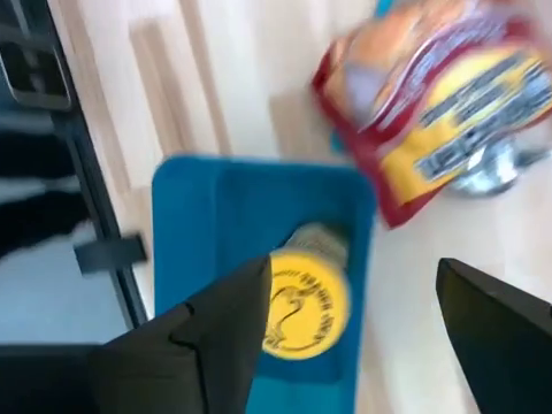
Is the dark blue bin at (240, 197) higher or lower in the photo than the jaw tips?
higher
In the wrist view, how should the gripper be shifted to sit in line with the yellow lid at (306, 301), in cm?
1.7 cm to the left, 3.9 cm down
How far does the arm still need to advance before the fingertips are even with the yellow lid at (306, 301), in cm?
about 4.2 cm
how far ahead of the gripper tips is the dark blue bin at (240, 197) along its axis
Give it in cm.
about 16.5 cm
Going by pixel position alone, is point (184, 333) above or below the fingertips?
below
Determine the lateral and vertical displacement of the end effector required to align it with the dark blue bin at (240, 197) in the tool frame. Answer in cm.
7.0 cm to the left, 3.3 cm down
